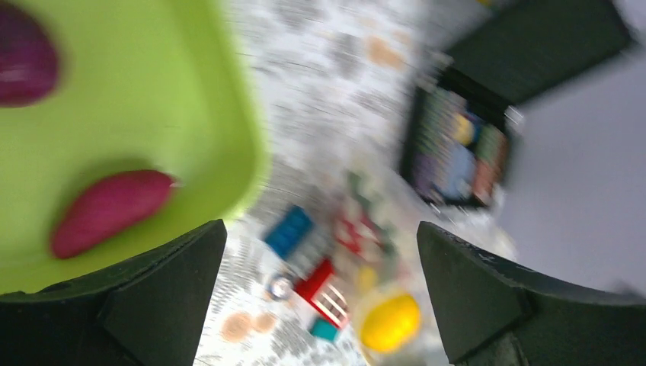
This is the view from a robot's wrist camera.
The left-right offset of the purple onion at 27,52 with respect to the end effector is 197 mm to the left.
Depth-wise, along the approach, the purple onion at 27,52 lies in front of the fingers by 126 mm.
